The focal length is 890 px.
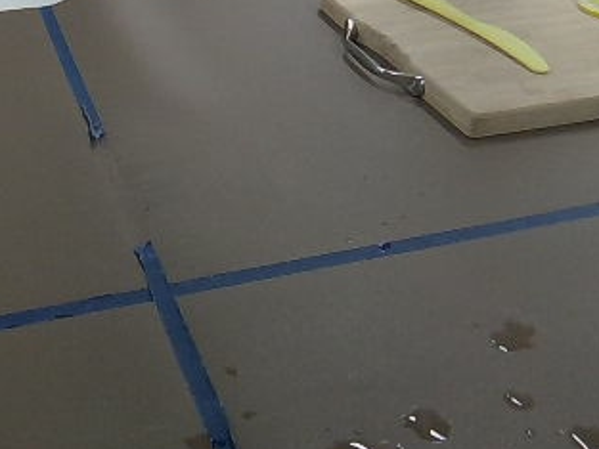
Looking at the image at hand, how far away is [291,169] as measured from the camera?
0.510 metres

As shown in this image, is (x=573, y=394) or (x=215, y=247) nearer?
(x=573, y=394)

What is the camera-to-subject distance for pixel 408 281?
0.429 m

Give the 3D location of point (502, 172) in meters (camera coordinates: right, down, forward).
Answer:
(0.112, -0.029, 0.518)

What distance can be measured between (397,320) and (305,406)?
6.9cm

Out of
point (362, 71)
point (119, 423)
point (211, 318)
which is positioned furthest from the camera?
point (362, 71)

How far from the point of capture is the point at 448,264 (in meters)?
0.442

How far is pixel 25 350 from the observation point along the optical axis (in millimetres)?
374

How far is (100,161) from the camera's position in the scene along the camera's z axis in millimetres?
509

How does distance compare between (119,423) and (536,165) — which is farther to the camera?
(536,165)

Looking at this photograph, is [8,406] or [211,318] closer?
[8,406]

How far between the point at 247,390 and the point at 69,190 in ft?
0.593

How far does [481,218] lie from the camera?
47.7 centimetres

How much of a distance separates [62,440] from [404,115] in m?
0.321

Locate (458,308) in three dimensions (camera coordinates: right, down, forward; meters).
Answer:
(0.070, 0.037, 0.415)

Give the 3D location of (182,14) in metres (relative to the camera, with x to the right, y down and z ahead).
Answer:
(-0.094, -0.171, 0.708)

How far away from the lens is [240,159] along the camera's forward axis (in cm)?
51.8

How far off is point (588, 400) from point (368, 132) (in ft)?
0.751

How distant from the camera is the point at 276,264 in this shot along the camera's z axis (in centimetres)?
43.5

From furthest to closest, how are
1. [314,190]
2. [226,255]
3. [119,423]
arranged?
1. [314,190]
2. [226,255]
3. [119,423]

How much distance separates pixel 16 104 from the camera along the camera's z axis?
565 millimetres

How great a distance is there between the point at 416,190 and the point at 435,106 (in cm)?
10.0

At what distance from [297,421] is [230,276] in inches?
3.77
